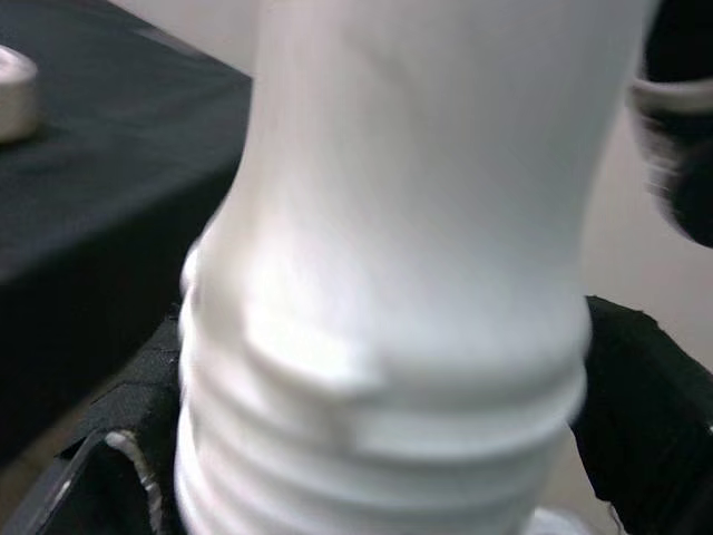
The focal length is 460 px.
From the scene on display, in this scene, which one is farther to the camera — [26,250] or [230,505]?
[26,250]

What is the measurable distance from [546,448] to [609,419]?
18 millimetres

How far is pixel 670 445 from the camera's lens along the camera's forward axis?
0.062 metres

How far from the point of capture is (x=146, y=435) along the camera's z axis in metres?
0.061

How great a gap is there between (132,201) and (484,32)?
284 millimetres

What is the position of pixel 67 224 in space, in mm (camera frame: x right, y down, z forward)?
(-166, -24, 260)

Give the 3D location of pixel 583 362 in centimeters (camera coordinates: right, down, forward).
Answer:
(3.8, 1.6, 7.5)

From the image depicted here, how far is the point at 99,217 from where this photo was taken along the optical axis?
0.892 ft

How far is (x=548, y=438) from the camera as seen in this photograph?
6.3cm

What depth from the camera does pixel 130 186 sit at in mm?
300

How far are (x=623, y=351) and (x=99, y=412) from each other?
0.079 metres

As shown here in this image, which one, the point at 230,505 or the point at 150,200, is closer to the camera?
the point at 230,505

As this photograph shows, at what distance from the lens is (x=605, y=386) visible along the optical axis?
2.91 inches

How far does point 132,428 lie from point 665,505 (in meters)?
0.074

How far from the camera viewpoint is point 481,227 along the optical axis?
0.191ft

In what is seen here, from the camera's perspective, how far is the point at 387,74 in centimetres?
5.8

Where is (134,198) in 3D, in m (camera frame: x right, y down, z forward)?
(-0.144, -0.043, 0.293)

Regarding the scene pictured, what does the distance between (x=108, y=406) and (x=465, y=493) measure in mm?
49

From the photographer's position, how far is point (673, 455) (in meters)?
0.062

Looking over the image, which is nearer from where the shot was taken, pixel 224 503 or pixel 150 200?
pixel 224 503
